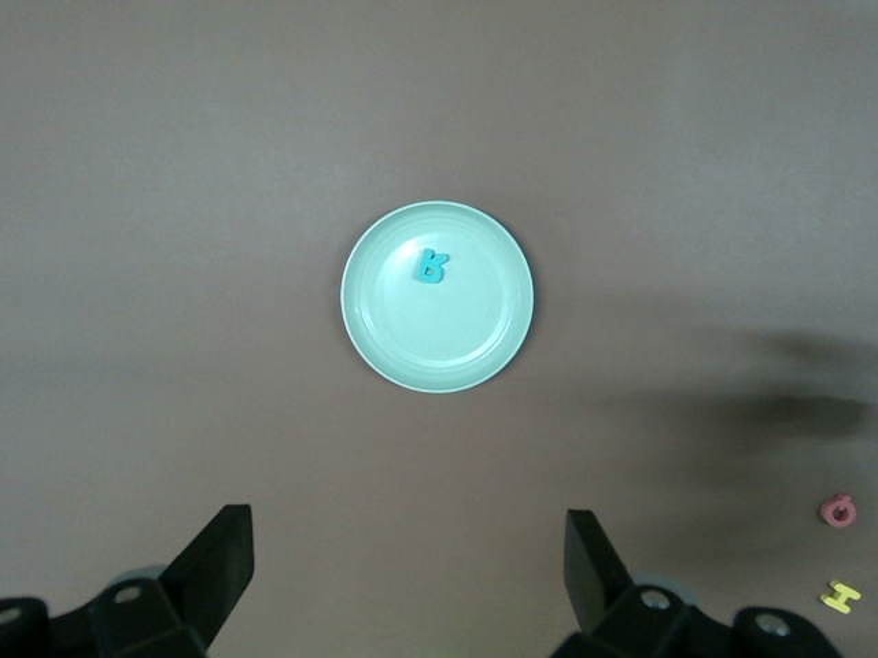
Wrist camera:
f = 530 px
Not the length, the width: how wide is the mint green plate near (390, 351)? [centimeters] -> 20.1 cm
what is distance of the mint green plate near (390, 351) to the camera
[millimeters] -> 578 mm
